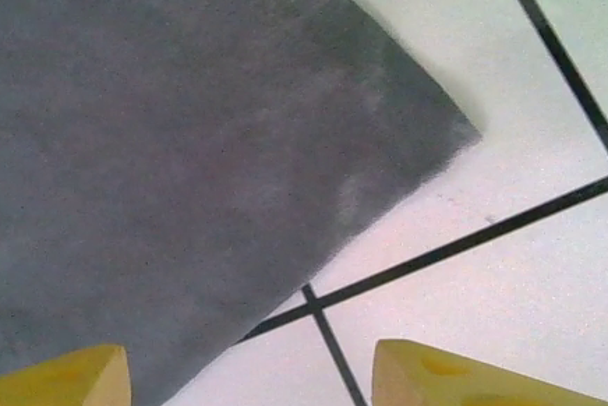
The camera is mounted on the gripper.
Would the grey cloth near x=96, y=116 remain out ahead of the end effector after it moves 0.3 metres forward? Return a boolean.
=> false
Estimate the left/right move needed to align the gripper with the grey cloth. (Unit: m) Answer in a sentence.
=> Seen from the wrist camera, the grey cloth is offset from the fingertips by 0.059 metres left.
